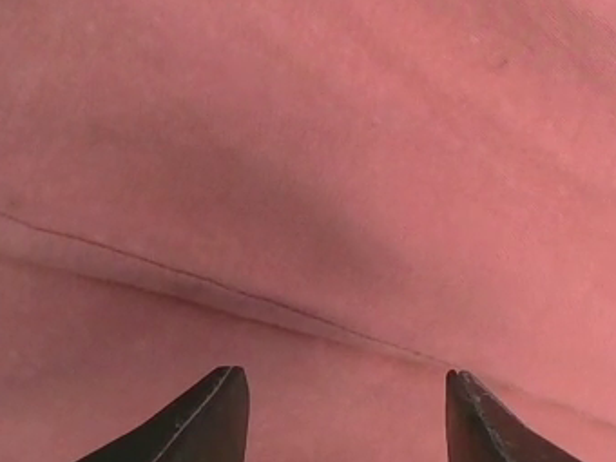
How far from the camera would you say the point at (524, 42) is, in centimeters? 18.6
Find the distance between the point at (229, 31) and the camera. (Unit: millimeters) 164
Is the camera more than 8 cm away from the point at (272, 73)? Yep
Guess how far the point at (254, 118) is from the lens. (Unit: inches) 6.7
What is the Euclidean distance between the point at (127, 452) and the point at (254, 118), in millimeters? 92
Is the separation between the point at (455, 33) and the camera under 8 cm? Nope
